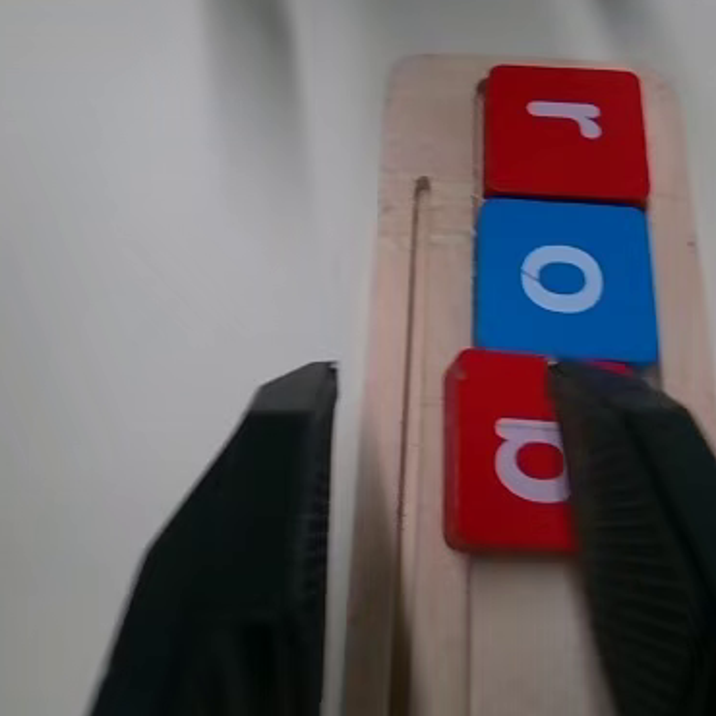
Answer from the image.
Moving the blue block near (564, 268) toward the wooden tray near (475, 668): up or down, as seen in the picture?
down
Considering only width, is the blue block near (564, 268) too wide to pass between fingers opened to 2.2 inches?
no
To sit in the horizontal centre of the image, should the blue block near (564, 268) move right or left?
left
